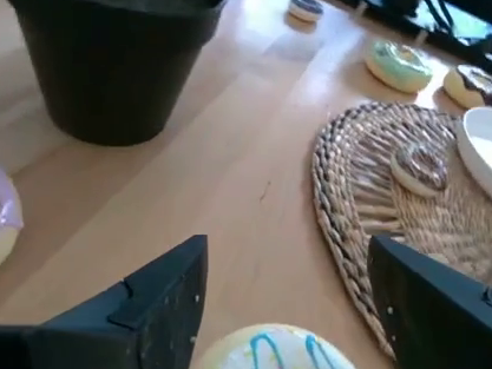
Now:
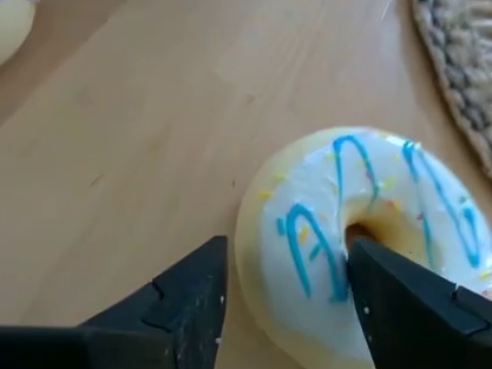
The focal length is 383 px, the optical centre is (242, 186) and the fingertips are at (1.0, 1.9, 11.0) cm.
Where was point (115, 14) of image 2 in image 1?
[84, 226]
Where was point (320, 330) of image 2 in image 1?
out of view
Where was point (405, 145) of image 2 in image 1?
[307, 339]
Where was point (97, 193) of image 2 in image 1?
out of view
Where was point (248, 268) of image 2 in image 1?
out of view
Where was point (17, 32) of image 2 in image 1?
[2, 253]
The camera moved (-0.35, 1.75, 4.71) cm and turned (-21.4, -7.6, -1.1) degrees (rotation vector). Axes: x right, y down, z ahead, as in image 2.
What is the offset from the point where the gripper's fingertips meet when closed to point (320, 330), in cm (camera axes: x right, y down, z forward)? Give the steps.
Match in image 1: out of view, so can't triangulate
Depth by eye ≈ 9.9 cm
Right of the camera = (x - centre x) * depth / focal length = (320 - 242) * 9.9 / 383 = 2.0 cm
Down from the camera = (y - centre y) * depth / focal length = (330 - 186) * 9.9 / 383 = 3.7 cm
Offset = (right, down, depth) - fingertips = (2.0, 3.7, 9.9) - (1.0, 1.9, 11.0) = (1.0, 1.8, -1.1) cm
Between the fingers? maybe
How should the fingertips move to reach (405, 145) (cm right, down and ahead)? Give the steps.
Match in image 1: (307, 339)
Lens distortion: small
Without the rotation = (307, 339) rotated by (21.4, 7.6, 1.1) degrees = (353, 192)
Parallax in x = 353 - 405 = -52 px
Pixels from centre = 353 - 242 = 111 px
Depth = (focal length * move right - pixels from centre * move ahead) / parallax = (383 * (-0.35) - 111 * 4.71) / (-52) = (-134.05 - 522.81) / (-52) = -656.86 / (-52) = 12.6 cm
Right of the camera = (x - centre x) * depth / focal length = (405 - 242) * 12.6 / 383 = 5.4 cm
Down from the camera = (y - centre y) * depth / focal length = (145 - 186) * 12.6 / 383 = -1.3 cm
Offset = (right, down, depth) - fingertips = (5.4, -1.3, 12.6) - (1.0, 1.9, 11.0) = (4.4, -3.2, 1.6) cm
Between the fingers? no
